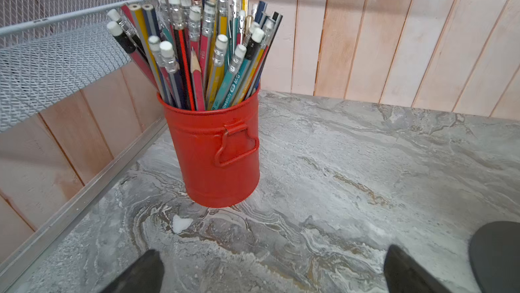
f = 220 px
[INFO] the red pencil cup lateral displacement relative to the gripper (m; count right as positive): -0.048
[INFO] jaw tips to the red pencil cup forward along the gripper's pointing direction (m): 0.103
